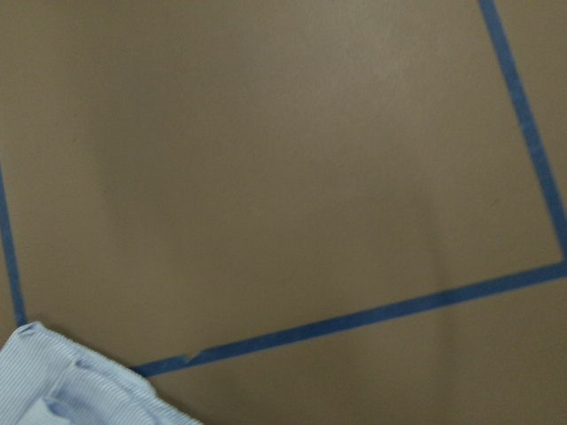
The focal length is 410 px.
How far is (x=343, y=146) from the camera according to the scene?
29.2 cm

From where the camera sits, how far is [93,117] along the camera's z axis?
0.325 m

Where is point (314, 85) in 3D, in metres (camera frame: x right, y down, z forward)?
(0.022, -0.092, 0.300)

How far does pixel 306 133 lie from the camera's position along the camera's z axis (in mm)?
297

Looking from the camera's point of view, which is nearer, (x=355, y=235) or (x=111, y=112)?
(x=355, y=235)

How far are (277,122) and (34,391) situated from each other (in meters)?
0.273

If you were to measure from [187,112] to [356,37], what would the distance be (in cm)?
13.7

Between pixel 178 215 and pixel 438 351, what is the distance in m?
0.204

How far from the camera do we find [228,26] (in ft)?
1.032

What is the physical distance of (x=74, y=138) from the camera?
0.325 metres

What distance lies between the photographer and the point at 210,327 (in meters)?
0.292

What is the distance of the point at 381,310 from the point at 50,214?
26.2cm

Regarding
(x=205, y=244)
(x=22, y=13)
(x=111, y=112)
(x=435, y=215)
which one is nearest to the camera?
(x=435, y=215)

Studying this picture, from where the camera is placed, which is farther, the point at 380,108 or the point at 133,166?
the point at 133,166

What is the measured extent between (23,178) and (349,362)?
29.0 centimetres

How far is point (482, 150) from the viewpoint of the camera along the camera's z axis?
27.7 cm

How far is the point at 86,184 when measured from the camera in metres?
0.320

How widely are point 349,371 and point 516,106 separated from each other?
0.212 meters

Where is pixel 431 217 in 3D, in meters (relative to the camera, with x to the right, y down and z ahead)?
(0.100, 0.004, 0.278)

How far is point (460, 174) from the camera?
0.278 m

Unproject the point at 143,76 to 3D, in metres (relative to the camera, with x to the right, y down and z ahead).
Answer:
(-0.111, -0.106, 0.322)

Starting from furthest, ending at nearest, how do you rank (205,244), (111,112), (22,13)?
(22,13)
(111,112)
(205,244)

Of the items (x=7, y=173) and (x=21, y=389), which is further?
(x=7, y=173)
